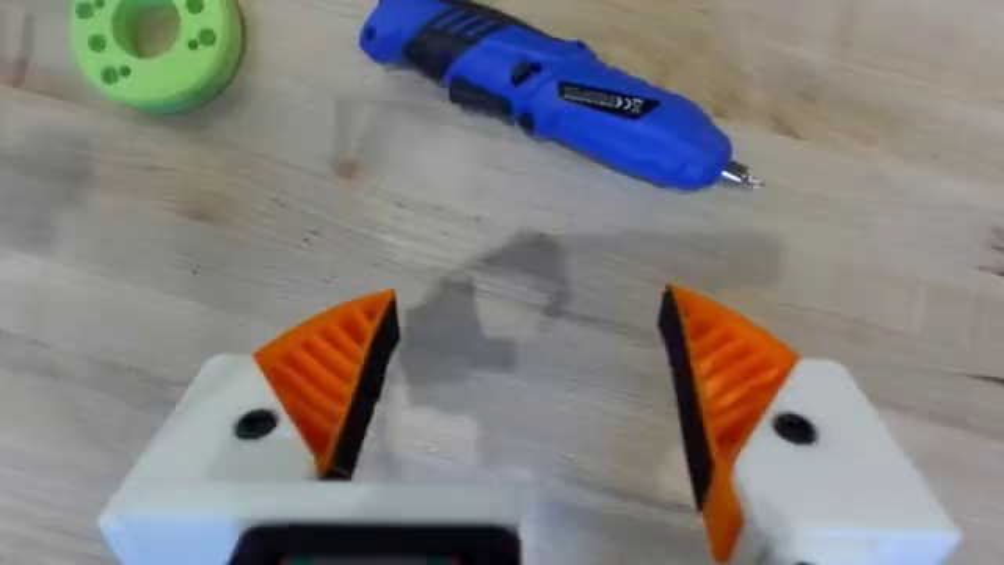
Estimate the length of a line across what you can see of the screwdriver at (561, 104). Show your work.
Physical size ~ 5.1 cm
Opposite edges: (547, 139), (585, 46)
Size in the image = sqrt((585 - 547)**2 + (139 - 46)**2) = 100 px
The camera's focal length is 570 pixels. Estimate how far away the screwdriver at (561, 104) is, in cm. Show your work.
Depth = focal length * physical size / size in the image = 570 * 5.1 / 100 = 29.1 cm
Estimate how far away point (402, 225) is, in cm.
33.3
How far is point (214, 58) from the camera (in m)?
0.315
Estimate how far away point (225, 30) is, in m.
0.315
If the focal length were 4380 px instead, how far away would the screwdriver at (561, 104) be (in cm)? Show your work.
Depth = focal length * physical size / size in the image = 4380 * 5.1 / 100 = 223.4 cm
